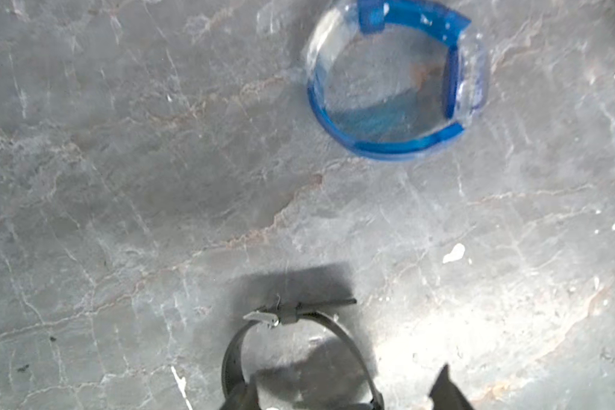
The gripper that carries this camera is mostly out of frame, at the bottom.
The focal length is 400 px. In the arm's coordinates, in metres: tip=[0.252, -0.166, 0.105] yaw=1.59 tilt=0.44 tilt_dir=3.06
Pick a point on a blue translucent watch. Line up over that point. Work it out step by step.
Blue translucent watch: at (364, 10)
Where the gripper would land: (334, 276)
Gap right in the picture ≈ 0.014 m
Gap up in the picture ≈ 0.113 m
Picture right, in the arm's axes = (cos(yaw), sin(yaw)) = (cos(1.59), sin(1.59)) = (-0.019, 1.000)
Picture up, in the arm's axes = (-sin(yaw), cos(yaw)) = (-1.000, -0.019)
Move = gap right × picture right + gap up × picture up = 0.014 × (-0.019, 1.000) + 0.113 × (-1.000, -0.019) = (-0.113, 0.012) m
Goal = tip + move = (0.252, -0.166) + (-0.113, 0.012) = (0.139, -0.154) m
Length of the move = √((-0.113)² + 0.012²) = 0.114 m
Already lined up (within 0.02 m)? 0.114 ≥ 0.02, so no
